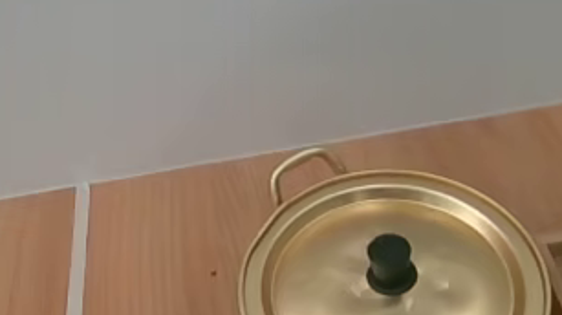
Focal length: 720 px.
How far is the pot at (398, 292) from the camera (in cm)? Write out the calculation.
True size: about 17.0 cm
Edge pixels: (240, 272), (550, 302)
Size in pixels = sqrt((550 - 240)^2 + (302 - 272)^2) = 311 px
Depth = focal length * true size / size in pixels = 720 * 17.0 / 311 = 39.4 cm
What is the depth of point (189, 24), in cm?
50.6
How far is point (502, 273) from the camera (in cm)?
39.6
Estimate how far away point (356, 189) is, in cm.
44.7
